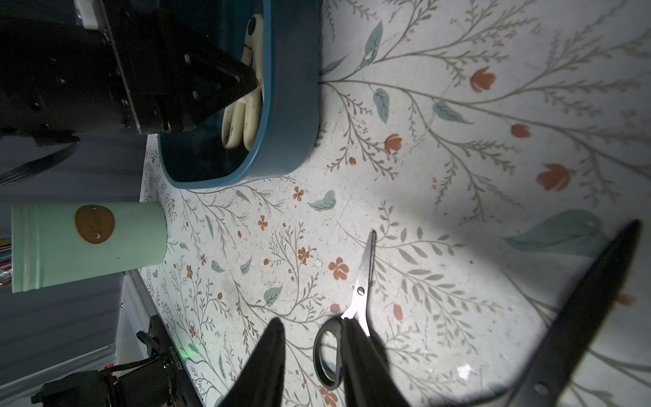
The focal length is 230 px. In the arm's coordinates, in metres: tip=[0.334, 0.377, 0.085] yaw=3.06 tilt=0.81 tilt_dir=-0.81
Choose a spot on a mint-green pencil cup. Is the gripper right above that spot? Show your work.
Mint-green pencil cup: at (73, 242)
Spot straight below the gripper: (384, 284)
Gap right in the image ~ -0.366 m
Gap up in the image ~ 0.005 m
Image right, in the arm's axes = (cos(yaw), sin(yaw)) = (cos(3.06), sin(3.06)) = (-0.997, 0.082)
Image up, in the arm's axes = (-sin(yaw), cos(yaw)) = (-0.082, -0.997)
Move = gap right * image right + gap up * image up = -0.366 * (-0.997, 0.082) + 0.005 * (-0.082, -0.997) = (0.364, -0.035) m
Target = tip + move = (0.334, 0.377) + (0.364, -0.035) = (0.698, 0.342) m
Length of the move = sqrt(0.364**2 + (-0.035)**2) = 0.366 m
Lined up (within 0.02 m)? 0.366 >= 0.02, so no
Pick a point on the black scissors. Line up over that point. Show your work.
Black scissors: at (329, 378)
Spot straight below the gripper: (384, 284)
Gap right in the image ~ -0.047 m
Gap up in the image ~ -0.078 m
Image right, in the arm's axes = (cos(yaw), sin(yaw)) = (cos(3.06), sin(3.06)) = (-0.997, 0.082)
Image up, in the arm's axes = (-sin(yaw), cos(yaw)) = (-0.082, -0.997)
Move = gap right * image right + gap up * image up = -0.047 * (-0.997, 0.082) + (-0.078) * (-0.082, -0.997) = (0.053, 0.074) m
Target = tip + move = (0.334, 0.377) + (0.053, 0.074) = (0.387, 0.451) m
Length of the move = sqrt(0.053**2 + 0.074**2) = 0.091 m
Lined up already (within 0.02 m)? 0.091 >= 0.02, so no
